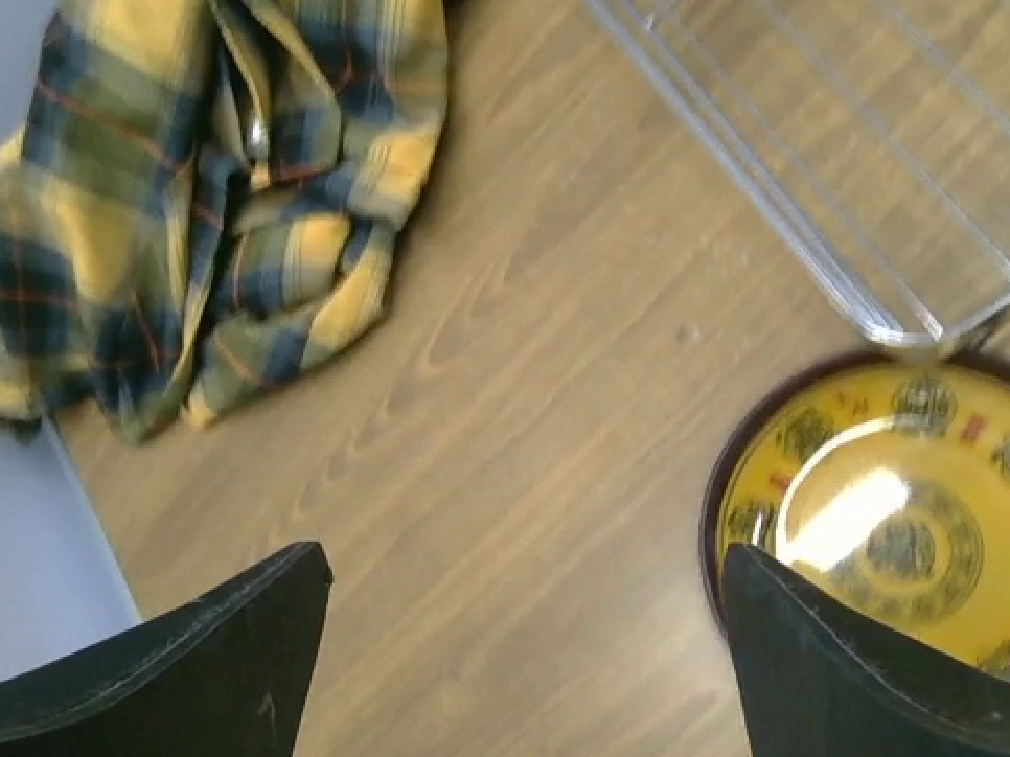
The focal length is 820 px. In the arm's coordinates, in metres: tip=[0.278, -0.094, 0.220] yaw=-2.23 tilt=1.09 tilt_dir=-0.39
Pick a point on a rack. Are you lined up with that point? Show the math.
Rack: at (950, 122)
Spot straight below the gripper: (776, 572)
Offset right in the image ≈ 0.077 m
Offset up in the image ≈ 0.175 m
Image right, in the arm's axes = (cos(yaw), sin(yaw)) = (cos(-2.23), sin(-2.23)) = (-0.612, -0.790)
Image up, in the arm's axes = (-sin(yaw), cos(yaw)) = (0.790, -0.612)
Move = offset right × image right + offset up × image up = 0.077 × (-0.612, -0.790) + 0.175 × (0.790, -0.612) = (0.091, -0.168) m
New position = tip + move = (0.278, -0.094) + (0.091, -0.168) = (0.369, -0.262) m
Length of the move = √(0.091² + (-0.168)²) = 0.191 m
Lined up (within 0.02 m)? 0.191 ≥ 0.02, so no
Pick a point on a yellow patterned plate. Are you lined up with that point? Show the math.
Yellow patterned plate: at (950, 498)
Spot straight below the gripper: (776, 572)
Offset right in the image ≈ 0.066 m
Offset up in the image ≈ 0.026 m
Image right, in the arm's axes = (cos(yaw), sin(yaw)) = (cos(-2.23), sin(-2.23)) = (-0.612, -0.790)
Image up, in the arm's axes = (-sin(yaw), cos(yaw)) = (0.790, -0.612)
Move = offset right × image right + offset up × image up = 0.066 × (-0.612, -0.790) + 0.026 × (0.790, -0.612) = (-0.020, -0.068) m
New position = tip + move = (0.278, -0.094) + (-0.020, -0.068) = (0.258, -0.162) m
Length of the move = √((-0.020)² + (-0.068)²) = 0.071 m
Lined up (within 0.02 m)? 0.071 ≥ 0.02, so no
